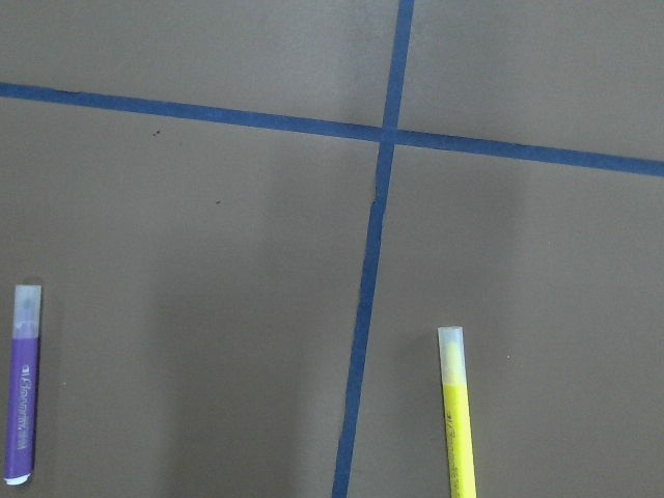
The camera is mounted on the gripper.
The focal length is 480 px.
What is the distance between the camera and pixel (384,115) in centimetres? Approx. 33.0 cm
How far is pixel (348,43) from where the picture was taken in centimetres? Approx. 33.2 cm
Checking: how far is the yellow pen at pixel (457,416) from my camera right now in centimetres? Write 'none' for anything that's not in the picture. Approx. 31.1 cm
